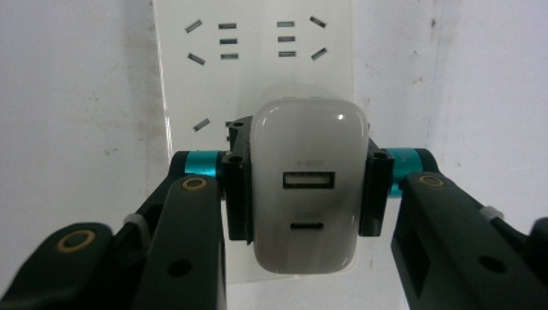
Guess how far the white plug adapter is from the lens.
About 8.2 cm.
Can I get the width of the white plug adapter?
I'd say 3.4 cm.
